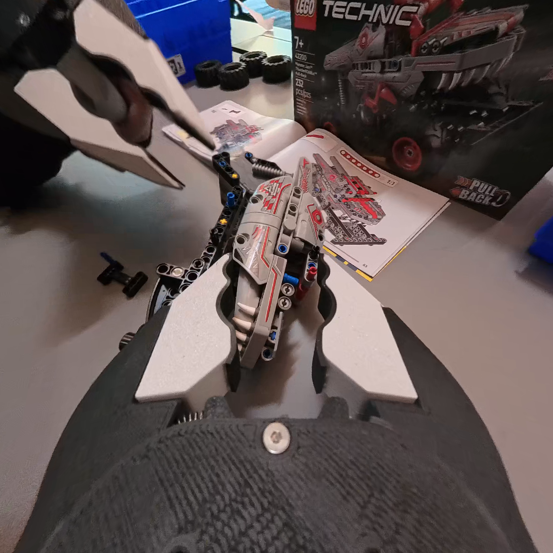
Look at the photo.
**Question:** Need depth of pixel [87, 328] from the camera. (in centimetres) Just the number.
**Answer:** 19.1

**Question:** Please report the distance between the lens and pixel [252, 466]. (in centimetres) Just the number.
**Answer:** 4.5

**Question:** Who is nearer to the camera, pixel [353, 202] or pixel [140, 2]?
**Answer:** pixel [353, 202]

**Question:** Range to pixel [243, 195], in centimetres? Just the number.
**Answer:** 16.5

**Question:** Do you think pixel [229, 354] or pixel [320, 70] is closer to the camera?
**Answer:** pixel [229, 354]

